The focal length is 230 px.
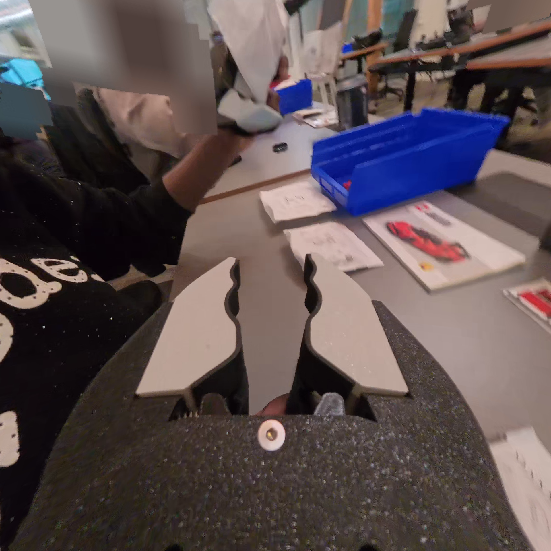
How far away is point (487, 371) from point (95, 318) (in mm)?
416

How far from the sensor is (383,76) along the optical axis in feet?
14.336

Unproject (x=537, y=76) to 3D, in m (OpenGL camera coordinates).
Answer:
(1.472, 1.119, -1.300)

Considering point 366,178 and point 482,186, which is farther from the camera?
point 482,186

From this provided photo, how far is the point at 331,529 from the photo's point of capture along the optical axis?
38 millimetres

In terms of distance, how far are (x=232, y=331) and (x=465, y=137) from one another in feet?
1.742

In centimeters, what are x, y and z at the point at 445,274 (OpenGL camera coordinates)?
(23.0, 0.1, -31.2)

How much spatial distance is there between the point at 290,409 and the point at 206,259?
1.073 ft

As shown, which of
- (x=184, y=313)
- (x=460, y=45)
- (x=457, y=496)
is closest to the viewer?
(x=457, y=496)

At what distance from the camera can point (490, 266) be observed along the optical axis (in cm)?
30.6

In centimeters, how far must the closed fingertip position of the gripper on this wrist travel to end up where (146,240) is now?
36.6

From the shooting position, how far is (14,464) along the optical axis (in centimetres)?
16.8

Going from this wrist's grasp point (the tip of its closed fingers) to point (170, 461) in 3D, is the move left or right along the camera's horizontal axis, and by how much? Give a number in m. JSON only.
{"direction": "left", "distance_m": 0.020}

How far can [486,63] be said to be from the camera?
4.728ft

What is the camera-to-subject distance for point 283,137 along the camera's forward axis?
1015 mm

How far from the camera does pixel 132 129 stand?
800mm

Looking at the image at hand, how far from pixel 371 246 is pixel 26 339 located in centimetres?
43.9

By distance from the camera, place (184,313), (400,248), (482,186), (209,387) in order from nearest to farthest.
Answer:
(209,387) → (184,313) → (400,248) → (482,186)

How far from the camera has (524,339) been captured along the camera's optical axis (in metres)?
0.238

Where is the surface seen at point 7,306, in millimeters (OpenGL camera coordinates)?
(-235, -27, -203)

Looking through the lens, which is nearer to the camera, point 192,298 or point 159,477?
point 159,477

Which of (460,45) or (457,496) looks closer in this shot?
(457,496)

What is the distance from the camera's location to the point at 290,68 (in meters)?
5.000

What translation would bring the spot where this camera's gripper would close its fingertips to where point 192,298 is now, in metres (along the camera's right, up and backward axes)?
(-0.033, -0.019, 0.050)

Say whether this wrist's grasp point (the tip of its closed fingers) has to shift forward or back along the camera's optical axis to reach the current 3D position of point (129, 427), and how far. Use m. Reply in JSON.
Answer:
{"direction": "back", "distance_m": 0.089}

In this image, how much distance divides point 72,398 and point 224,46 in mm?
399

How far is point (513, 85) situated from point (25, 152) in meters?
2.431
